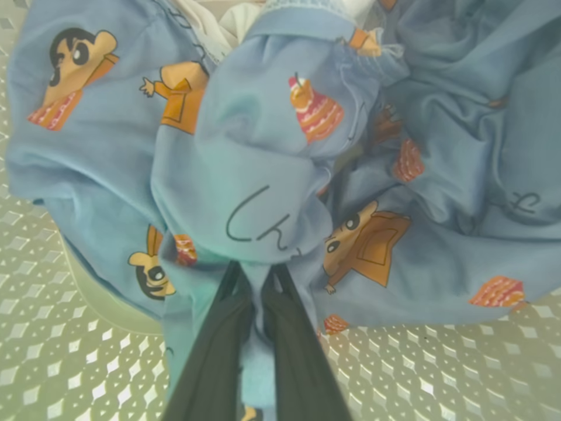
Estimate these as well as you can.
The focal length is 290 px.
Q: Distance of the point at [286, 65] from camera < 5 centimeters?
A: no
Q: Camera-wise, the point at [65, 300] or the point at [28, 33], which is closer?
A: The point at [28, 33], it seems.
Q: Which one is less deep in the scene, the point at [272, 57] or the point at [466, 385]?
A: Going with the point at [272, 57].
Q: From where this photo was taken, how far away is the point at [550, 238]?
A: The point at [550, 238] sits about 8.7 centimeters away.
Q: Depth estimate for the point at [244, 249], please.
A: That's 8.0 centimeters.
